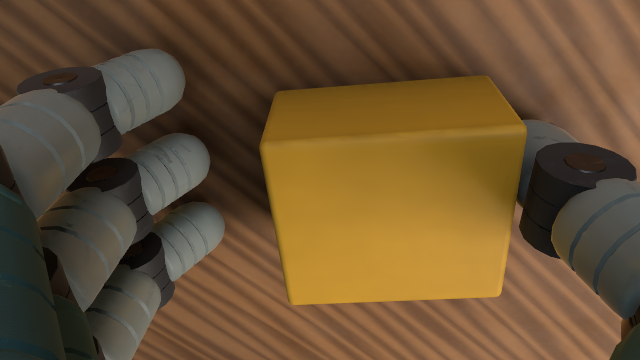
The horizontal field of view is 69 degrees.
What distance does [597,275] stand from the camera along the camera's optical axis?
0.139 m

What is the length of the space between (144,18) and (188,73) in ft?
0.087

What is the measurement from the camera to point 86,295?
14.1 centimetres

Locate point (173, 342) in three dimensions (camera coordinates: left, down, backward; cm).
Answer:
(9.3, 10.3, -29.4)

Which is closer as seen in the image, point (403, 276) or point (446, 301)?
point (403, 276)

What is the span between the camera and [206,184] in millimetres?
227

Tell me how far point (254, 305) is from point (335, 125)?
0.491 feet

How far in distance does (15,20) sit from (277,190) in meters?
0.129

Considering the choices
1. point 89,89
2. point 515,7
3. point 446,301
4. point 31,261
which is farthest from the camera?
point 446,301

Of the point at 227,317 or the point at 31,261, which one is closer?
the point at 31,261

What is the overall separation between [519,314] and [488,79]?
152mm

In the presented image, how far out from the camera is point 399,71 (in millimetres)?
193

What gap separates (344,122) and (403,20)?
0.051 metres

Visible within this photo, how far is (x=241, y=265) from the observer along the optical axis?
0.256 m

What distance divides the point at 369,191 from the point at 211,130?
85mm

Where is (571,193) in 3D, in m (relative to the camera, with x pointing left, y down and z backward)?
(-0.081, 0.004, -0.150)

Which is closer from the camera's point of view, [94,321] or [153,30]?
[94,321]

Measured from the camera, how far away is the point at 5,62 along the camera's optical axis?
0.197 metres

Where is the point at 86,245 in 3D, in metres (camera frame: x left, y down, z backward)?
(0.072, 0.020, -0.144)

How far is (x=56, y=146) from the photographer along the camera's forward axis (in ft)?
0.422

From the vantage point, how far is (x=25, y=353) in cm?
6.8

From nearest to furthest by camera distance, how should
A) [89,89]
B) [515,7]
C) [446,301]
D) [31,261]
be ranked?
[31,261] < [89,89] < [515,7] < [446,301]

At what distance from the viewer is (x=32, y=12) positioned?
0.185 metres
